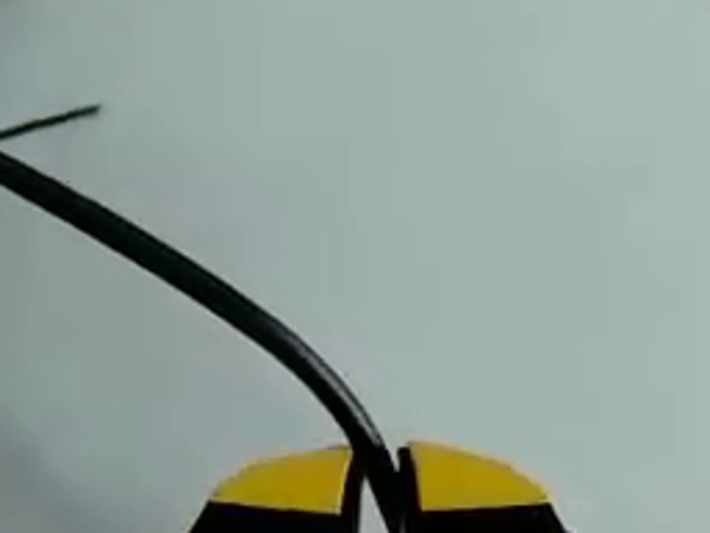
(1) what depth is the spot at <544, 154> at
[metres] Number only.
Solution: 0.303
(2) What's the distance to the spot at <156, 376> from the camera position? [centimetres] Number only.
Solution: 24.8
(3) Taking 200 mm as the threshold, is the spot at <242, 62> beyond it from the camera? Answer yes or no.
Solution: yes
